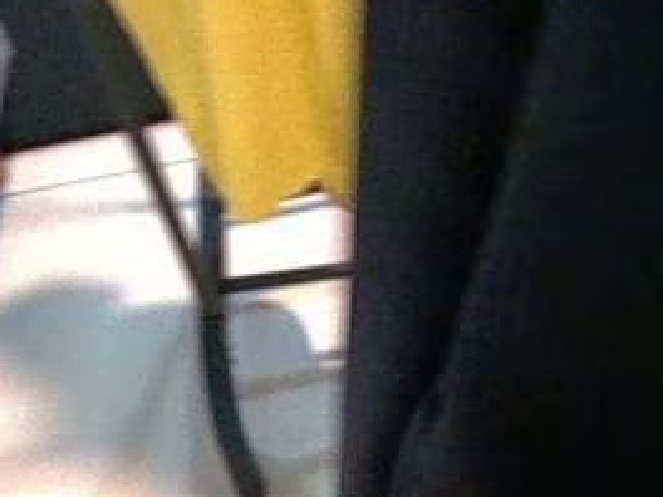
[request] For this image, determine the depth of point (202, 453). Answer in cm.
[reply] approx. 90.9 centimeters
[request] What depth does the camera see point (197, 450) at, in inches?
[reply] approx. 35.9 inches
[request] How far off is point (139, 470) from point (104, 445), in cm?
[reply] approx. 5.0 centimeters
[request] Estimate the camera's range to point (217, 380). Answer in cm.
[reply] approx. 83.3 centimeters
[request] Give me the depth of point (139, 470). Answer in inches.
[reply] approx. 35.9 inches
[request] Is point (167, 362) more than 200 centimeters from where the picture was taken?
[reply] no
